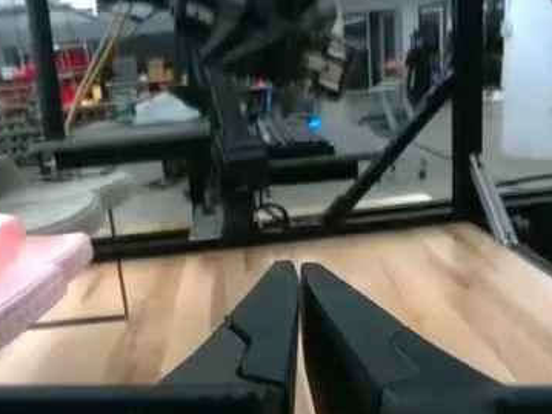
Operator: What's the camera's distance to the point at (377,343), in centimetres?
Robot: 7
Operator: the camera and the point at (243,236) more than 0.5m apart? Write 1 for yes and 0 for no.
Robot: 1
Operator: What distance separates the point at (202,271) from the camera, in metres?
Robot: 0.81
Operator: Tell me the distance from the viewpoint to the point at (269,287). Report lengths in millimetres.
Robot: 91
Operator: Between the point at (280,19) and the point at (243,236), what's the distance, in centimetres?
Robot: 49
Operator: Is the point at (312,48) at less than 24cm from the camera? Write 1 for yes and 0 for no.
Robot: 0
